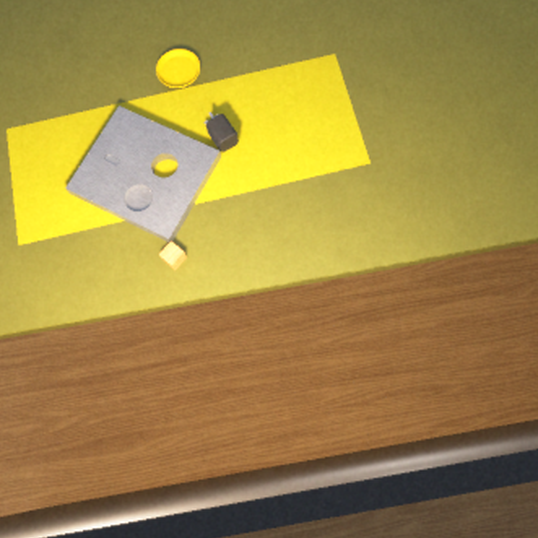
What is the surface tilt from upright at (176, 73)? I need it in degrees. 90 degrees
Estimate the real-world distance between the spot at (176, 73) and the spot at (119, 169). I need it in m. 0.22 meters
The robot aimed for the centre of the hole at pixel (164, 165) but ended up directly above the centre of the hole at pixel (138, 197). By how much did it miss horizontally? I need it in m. 0.07 meters
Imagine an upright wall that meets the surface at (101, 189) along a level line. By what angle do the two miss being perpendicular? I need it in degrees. 0 degrees
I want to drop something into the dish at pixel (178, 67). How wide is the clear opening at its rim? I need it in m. 0.08 meters
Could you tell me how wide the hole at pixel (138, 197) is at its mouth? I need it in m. 0.05 meters
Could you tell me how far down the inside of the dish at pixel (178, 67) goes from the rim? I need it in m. 0.01 meters
